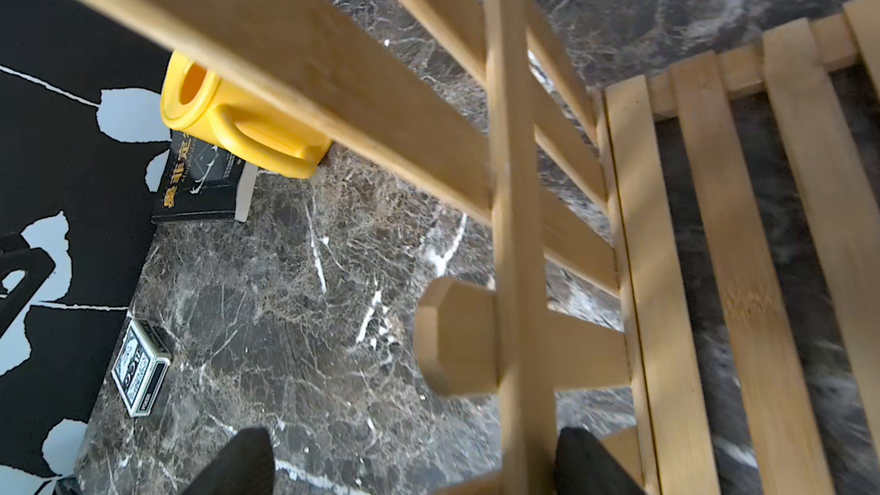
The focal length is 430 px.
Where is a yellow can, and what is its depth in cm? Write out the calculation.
Position in the image: (209, 108)
Edge pixels: (163, 84), (315, 168)
Size in pixels = √((315 - 163)² + (168 - 84)²) = 174 px
Real size ≈ 13.7 cm
Distance from the camera = focal length × real size / size in pixels = 430 × 13.7 / 174 = 33.9 cm
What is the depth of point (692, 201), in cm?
20.4
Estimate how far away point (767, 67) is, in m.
0.19
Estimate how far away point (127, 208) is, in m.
0.59
